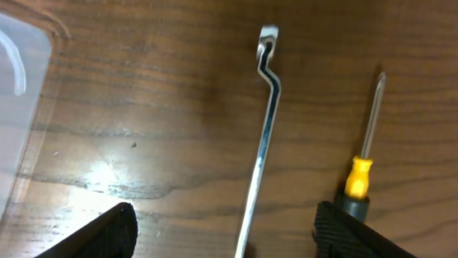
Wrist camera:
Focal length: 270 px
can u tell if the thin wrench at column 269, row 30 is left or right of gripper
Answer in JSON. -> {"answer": "right"}
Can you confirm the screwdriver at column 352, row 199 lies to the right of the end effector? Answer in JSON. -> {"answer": true}
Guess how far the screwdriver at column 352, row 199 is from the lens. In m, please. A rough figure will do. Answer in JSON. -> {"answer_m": 0.16}
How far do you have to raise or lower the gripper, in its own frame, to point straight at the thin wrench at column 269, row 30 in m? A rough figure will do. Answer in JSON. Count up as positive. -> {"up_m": 0.06}
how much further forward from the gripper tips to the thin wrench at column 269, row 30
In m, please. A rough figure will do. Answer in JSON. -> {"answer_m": 0.08}
